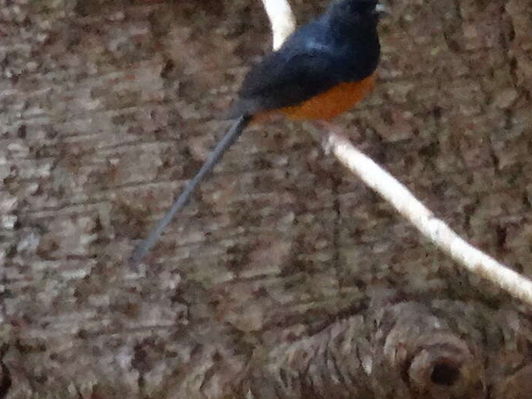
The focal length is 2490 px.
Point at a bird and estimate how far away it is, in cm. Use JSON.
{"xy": [299, 84], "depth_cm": 149.1}
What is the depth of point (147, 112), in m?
1.557
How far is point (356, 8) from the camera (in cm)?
158.2
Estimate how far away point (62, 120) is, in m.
1.556
